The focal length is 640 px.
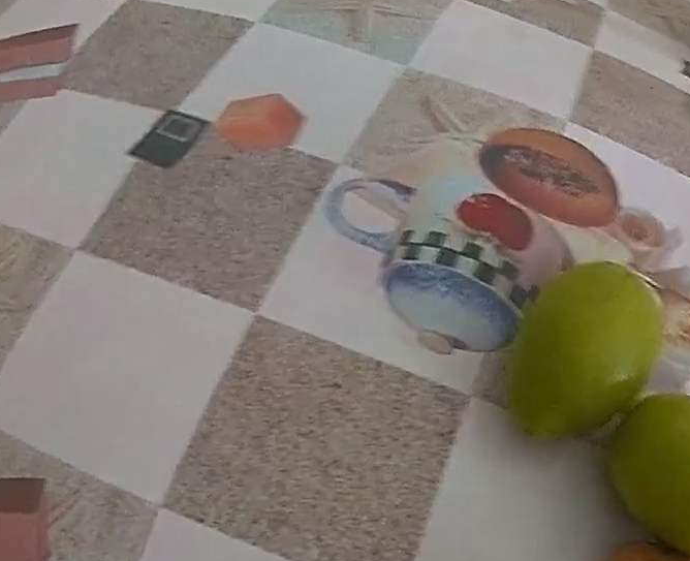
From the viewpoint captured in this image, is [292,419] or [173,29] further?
[173,29]

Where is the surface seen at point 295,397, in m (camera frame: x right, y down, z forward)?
(-0.014, 0.031, 0.171)

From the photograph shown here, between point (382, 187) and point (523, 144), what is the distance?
58 millimetres

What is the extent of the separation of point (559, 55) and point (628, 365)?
167mm

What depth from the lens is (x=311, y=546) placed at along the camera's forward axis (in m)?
0.15

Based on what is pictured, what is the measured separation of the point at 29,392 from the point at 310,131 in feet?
0.41

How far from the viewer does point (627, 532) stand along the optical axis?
153 millimetres

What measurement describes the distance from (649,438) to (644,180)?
0.12m

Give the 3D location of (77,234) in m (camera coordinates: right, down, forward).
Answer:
(-0.088, -0.020, 0.198)

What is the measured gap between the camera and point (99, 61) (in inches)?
9.57

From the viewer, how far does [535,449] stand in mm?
166

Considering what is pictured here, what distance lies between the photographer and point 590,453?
6.53 inches

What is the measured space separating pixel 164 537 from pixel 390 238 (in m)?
0.11

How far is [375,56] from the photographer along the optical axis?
24.7 centimetres

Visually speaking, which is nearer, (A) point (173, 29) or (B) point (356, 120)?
(B) point (356, 120)

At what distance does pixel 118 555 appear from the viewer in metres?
0.14

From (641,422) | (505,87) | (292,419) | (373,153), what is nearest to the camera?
(641,422)

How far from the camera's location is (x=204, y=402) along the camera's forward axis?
16.9 cm

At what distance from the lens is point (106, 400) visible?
168 mm

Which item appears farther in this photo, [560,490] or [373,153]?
[373,153]

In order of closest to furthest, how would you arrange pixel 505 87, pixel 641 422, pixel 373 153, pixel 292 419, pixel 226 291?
pixel 641 422 → pixel 292 419 → pixel 226 291 → pixel 373 153 → pixel 505 87

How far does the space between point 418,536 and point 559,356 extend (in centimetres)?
5.9

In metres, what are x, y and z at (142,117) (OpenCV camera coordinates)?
(-0.076, -0.064, 0.225)
